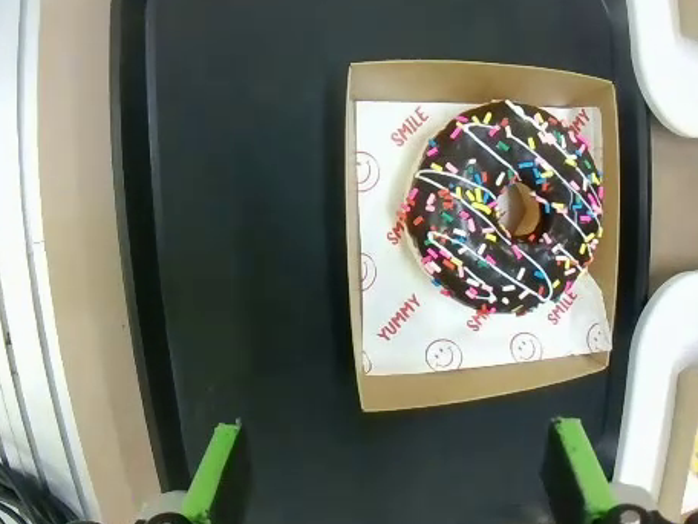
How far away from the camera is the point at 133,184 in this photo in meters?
0.222

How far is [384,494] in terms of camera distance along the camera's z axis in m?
0.259

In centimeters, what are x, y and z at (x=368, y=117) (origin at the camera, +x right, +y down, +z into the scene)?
(0.8, -6.1, 23.0)

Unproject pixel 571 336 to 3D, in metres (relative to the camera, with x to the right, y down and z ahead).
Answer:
(0.107, 0.036, 0.253)

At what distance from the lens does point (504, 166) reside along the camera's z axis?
0.229m

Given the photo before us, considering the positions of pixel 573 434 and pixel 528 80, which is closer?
pixel 573 434

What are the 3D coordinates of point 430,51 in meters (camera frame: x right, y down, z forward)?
(0.035, -0.092, 0.231)

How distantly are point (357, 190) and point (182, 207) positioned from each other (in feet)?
0.247

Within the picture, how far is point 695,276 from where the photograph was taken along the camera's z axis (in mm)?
262

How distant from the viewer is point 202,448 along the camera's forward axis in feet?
0.813

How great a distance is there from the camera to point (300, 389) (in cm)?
24.9

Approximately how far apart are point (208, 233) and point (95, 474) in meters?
0.137

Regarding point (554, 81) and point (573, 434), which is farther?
point (554, 81)

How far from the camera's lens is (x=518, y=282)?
0.238 meters

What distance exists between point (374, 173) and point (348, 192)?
0.014m

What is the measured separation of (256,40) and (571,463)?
0.201 m

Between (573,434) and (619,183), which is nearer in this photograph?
(573,434)

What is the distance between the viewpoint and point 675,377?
275 mm

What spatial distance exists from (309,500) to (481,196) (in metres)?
0.165

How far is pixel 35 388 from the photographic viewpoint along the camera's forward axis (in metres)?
0.376

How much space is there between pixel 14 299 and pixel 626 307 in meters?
0.404
